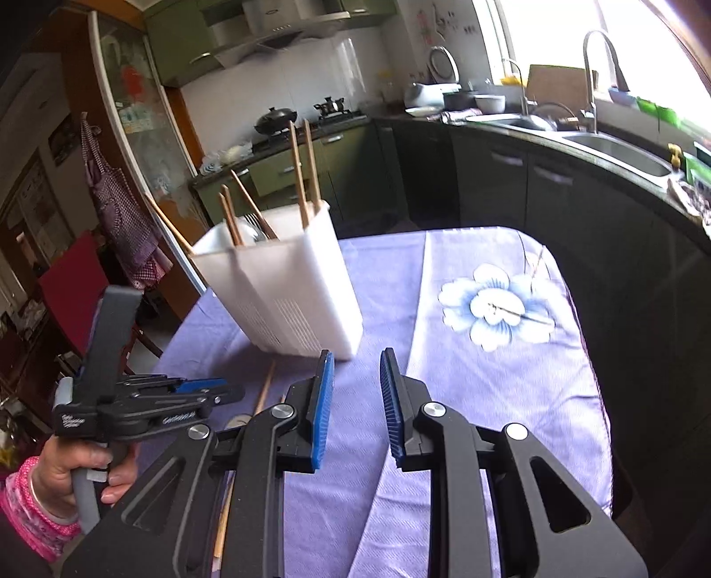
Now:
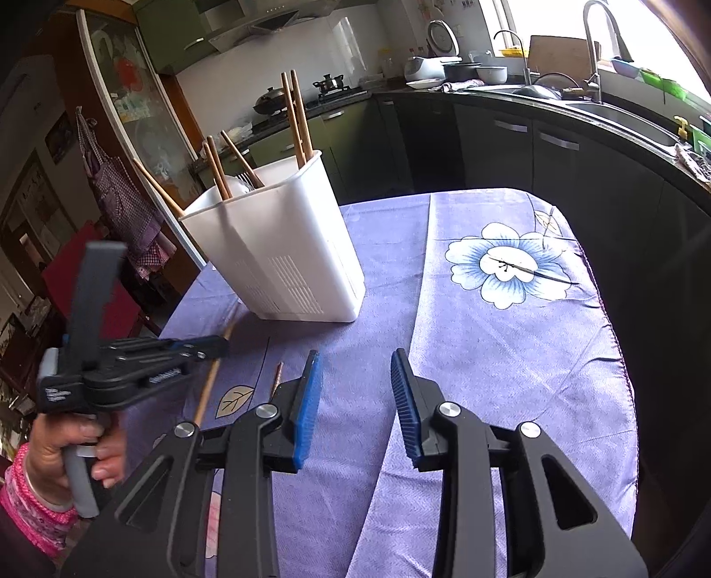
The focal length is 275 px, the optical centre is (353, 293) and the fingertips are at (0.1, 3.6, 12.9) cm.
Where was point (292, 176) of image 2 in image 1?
[302, 233]
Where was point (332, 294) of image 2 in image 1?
[332, 335]
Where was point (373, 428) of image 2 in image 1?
[369, 457]
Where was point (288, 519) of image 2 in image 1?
[290, 536]
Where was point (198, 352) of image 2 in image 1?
[214, 397]
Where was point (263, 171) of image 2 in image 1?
[271, 216]
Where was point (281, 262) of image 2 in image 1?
[287, 305]
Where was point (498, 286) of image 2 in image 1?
[486, 328]
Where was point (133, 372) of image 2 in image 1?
[147, 411]
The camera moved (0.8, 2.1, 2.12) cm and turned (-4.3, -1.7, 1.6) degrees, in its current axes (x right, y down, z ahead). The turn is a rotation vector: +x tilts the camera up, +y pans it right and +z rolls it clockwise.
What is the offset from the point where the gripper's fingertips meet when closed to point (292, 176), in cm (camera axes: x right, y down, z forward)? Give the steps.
Match in image 1: (302, 233)
Lens distortion: too large to triangulate
Depth ~ 16.5 cm
Right of the camera ~ -4.0 cm
Down from the camera ~ -7.6 cm
Offset = (right, down, depth) - fingertips = (-4.0, -7.6, 16.5) - (0.1, 3.6, 12.9) = (-4.1, -11.2, 3.6) cm
If I closed now, would that point be between the fingertips? no
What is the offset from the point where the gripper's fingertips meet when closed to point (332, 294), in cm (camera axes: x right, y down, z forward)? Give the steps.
Match in image 1: (332, 335)
Lens distortion: too large to triangulate
Depth ~ 24.5 cm
Right of the camera = (x - centre x) * depth / focal length = (332 - 353) * 24.5 / 275 = -1.9 cm
Down from the camera = (y - centre y) * depth / focal length = (294 - 293) * 24.5 / 275 = 0.1 cm
Offset = (right, down, depth) - fingertips = (-1.9, 0.1, 24.5) - (0.1, 3.6, 12.9) = (-2.0, -3.5, 11.6) cm
If I closed now, would that point be between the fingertips? no
